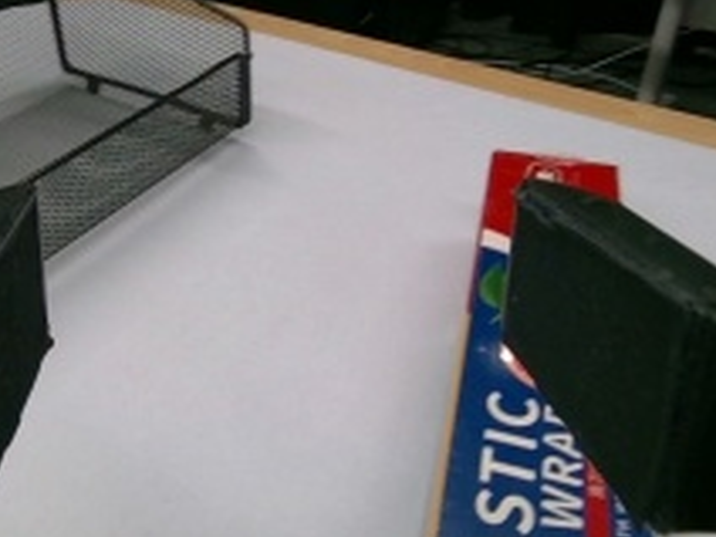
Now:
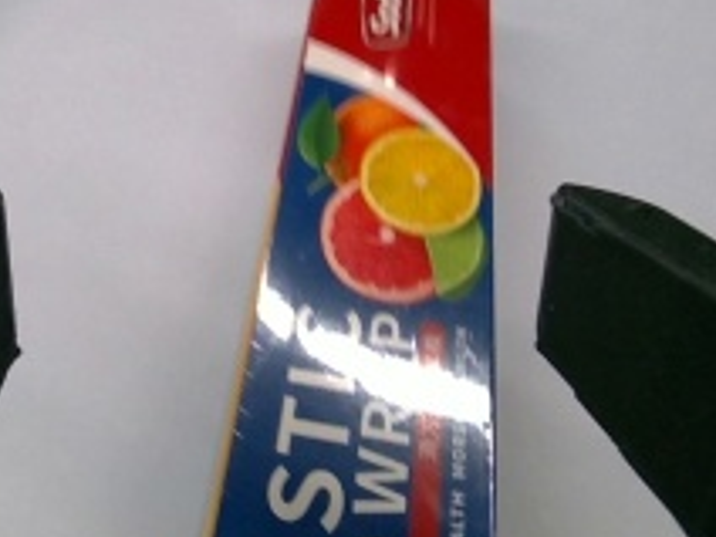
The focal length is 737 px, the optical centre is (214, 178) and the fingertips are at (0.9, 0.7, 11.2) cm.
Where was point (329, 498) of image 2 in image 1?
[522, 513]
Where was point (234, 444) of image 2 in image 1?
[448, 471]
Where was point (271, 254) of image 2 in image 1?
[466, 359]
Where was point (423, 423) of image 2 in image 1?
[591, 474]
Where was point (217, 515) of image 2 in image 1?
[439, 516]
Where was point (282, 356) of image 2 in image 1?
[478, 421]
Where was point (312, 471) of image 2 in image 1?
[508, 495]
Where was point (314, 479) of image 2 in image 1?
[510, 500]
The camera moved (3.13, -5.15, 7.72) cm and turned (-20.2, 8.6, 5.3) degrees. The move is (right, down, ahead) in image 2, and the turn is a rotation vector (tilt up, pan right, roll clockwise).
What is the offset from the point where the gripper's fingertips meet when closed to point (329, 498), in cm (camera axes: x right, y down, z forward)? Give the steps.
In image 1: (522, 513)
Lens distortion: small
Without the rotation = (522, 513) rotated by (20.2, -8.6, -5.3) degrees = (394, 204)
Disparity in y = 204 − 498 = -294 px
Pixels from centre = 204 − 178 = 26 px
Depth = (focal length × move down − pixels from centre × move ahead) / disparity = (737 × (-5.15) − 26 × 7.72) / (-294) = (-3795.55 − 200.72) / (-294) = -3996.27 / (-294) = 13.6 cm
Right of the camera = (x − centre x) × depth / focal length = (329 − 214) × 13.6 / 737 = 2.1 cm
Down from the camera = (y − centre y) × depth / focal length = (498 − 178) × 13.6 / 737 = 5.9 cm
From the fingertips = (right, down, depth) − fingertips = (2.1, 5.9, 13.6) − (0.9, 0.7, 11.2) = (1.2, 5.2, 2.4) cm
Between the fingers? no
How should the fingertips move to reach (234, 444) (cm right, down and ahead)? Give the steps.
In image 1: (448, 471)
Lens distortion: small
Without the rotation = (448, 471) rotated by (20.2, -8.6, -5.3) degrees = (331, 177)
Disparity in y = 177 − 444 = -267 px
Pixels from centre = 177 − 178 = -1 px
Depth = (focal length × move down − pixels from centre × move ahead) / disparity = (737 × (-5.15) − (-1) × 7.72) / (-267) = (-3795.55 − (-7.72)) / (-267) = -3787.83 / (-267) = 14.2 cm
Right of the camera = (x − centre x) × depth / focal length = (234 − 214) × 14.2 / 737 = 0.4 cm
Down from the camera = (y − centre y) × depth / focal length = (444 − 178) × 14.2 / 737 = 5.1 cm
From the fingertips = (right, down, depth) − fingertips = (0.4, 5.1, 14.2) − (0.9, 0.7, 11.2) = (-0.5, 4.4, 3.0) cm
Between the fingers? no
